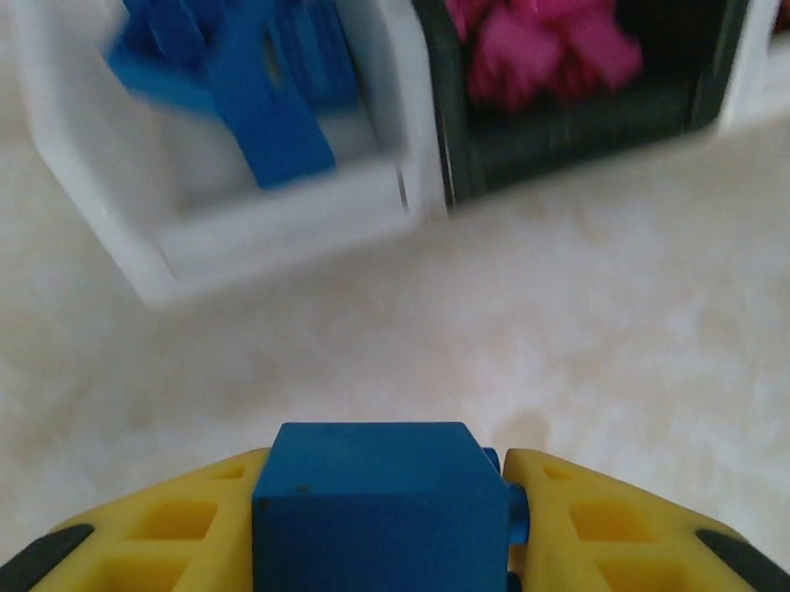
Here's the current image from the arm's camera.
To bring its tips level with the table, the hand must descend 0.109 metres.
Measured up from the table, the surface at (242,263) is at 0.034 metres.
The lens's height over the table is 0.208 metres.
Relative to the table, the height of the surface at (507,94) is 0.019 metres.
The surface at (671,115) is 0.037 metres above the table.
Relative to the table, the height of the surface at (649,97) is 0.044 metres.
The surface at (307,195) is 0.045 metres above the table.
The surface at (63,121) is 0.078 metres above the table.
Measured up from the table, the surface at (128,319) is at 0.000 metres.
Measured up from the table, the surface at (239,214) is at 0.045 metres.
